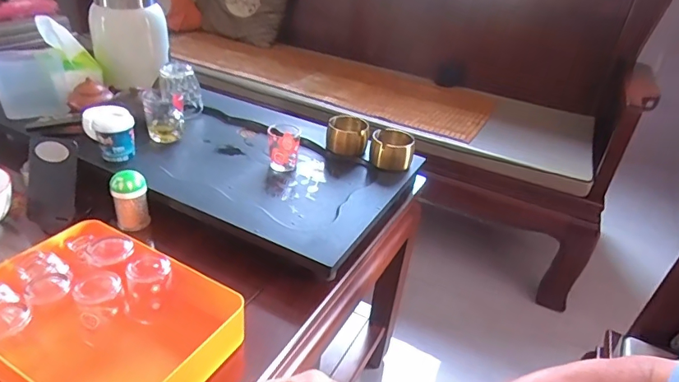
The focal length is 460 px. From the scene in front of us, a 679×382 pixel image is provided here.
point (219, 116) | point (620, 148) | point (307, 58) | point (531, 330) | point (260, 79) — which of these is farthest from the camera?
point (307, 58)

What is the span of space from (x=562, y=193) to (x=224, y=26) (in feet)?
4.972

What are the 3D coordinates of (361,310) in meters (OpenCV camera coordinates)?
(0.052, 0.288, 1.120)

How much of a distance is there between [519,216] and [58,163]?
3.707 feet

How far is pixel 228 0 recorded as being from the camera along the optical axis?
1978 millimetres

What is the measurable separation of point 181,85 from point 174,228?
0.349 m

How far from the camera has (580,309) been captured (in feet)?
4.407

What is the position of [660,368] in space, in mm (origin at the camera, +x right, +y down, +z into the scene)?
(252, 139, 365)

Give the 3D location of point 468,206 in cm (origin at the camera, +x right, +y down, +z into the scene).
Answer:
(39.1, 4.6, 140.4)

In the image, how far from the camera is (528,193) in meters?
1.276

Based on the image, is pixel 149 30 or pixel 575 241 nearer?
pixel 149 30

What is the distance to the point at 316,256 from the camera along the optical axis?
610 mm

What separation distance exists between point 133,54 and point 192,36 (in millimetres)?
1035

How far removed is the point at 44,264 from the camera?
0.544 metres

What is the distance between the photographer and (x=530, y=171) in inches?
48.57

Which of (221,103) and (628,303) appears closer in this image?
(221,103)

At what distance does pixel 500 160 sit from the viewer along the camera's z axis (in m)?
1.282

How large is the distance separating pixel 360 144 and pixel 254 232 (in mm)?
285

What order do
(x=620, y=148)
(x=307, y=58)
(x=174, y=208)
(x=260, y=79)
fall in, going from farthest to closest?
(x=307, y=58) → (x=260, y=79) → (x=620, y=148) → (x=174, y=208)

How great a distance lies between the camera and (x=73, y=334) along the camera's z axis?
1.711ft

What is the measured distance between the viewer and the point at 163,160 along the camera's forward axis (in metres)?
0.795

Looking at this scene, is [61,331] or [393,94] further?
[393,94]

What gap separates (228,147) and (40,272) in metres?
0.390
